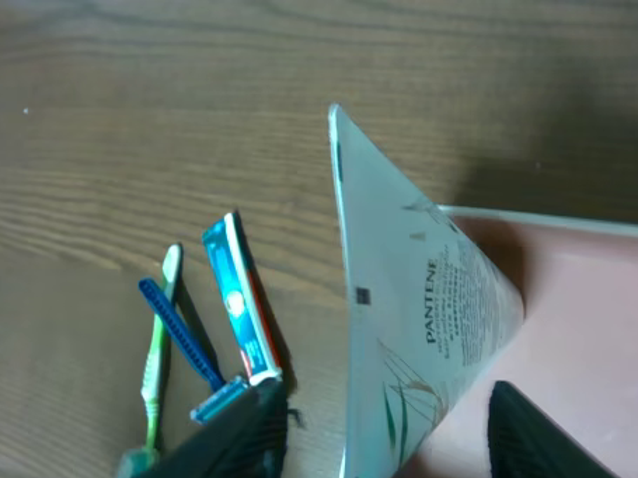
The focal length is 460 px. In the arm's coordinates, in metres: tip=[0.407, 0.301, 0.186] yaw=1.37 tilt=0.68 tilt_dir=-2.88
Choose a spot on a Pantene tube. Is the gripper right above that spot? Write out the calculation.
Pantene tube: pixel (432, 299)
Spot straight below the gripper: (381, 417)
Offset right in the image ≈ 0.007 m
Offset up in the image ≈ 0.026 m
Image right, in the arm's axes = (cos(yaw), sin(yaw)) = (cos(1.37), sin(1.37)) = (0.199, 0.980)
Image up, in the arm's axes = (-sin(yaw), cos(yaw)) = (-0.980, 0.199)
Move = offset right × image right + offset up × image up = 0.007 × (0.199, 0.980) + 0.026 × (-0.980, 0.199) = (-0.024, 0.012) m
Goal = tip + move = (0.407, 0.301) + (-0.024, 0.012) = (0.383, 0.313) m
Distance to move = √((-0.024)² + 0.012²) = 0.027 m
Lined up (within 0.02 m)? 0.027 ≥ 0.02, so no
